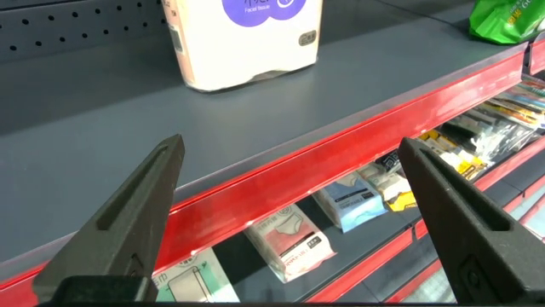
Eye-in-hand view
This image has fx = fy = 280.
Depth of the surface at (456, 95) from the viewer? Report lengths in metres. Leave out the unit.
0.312
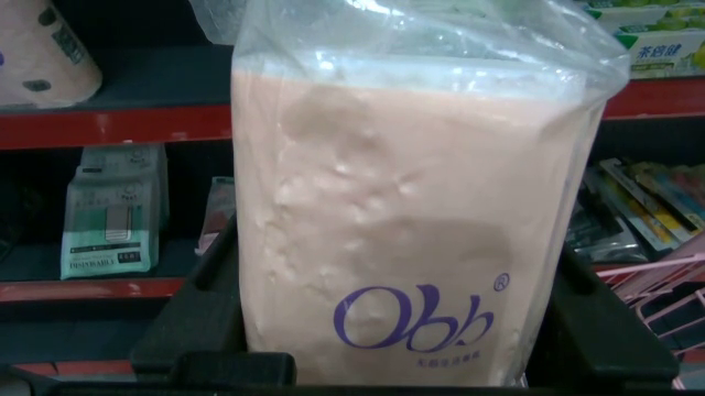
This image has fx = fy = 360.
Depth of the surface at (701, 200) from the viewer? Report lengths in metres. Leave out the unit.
0.819
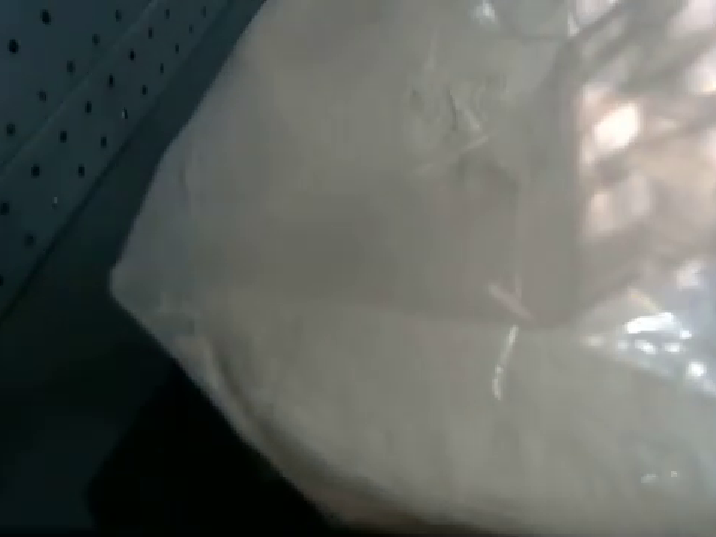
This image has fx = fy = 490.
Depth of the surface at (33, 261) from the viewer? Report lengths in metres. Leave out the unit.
0.262
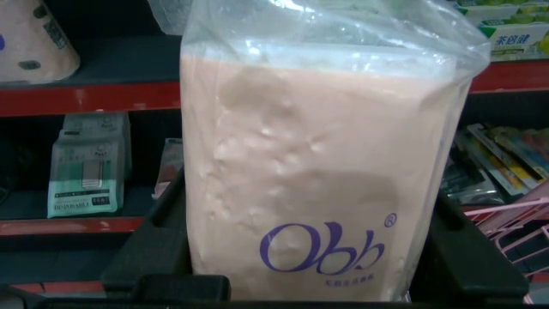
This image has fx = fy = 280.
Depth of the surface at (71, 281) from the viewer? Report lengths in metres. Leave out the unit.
1.070
